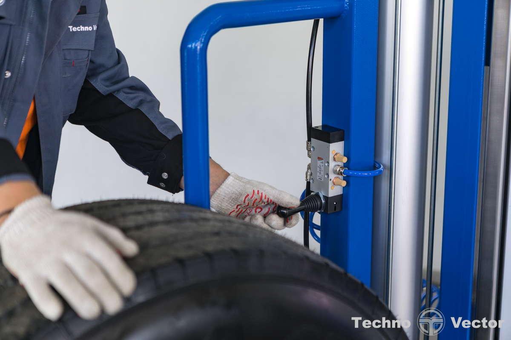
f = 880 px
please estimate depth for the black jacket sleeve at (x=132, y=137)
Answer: The depth is 1.593 m.
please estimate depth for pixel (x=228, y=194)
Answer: The depth is 1.483 m.
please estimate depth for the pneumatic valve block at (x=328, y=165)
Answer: The depth is 1.346 m.
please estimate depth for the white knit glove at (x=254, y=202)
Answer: The depth is 1.471 m.
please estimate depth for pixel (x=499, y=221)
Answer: The depth is 1.342 m.
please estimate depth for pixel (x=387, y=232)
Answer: The depth is 1.361 m.
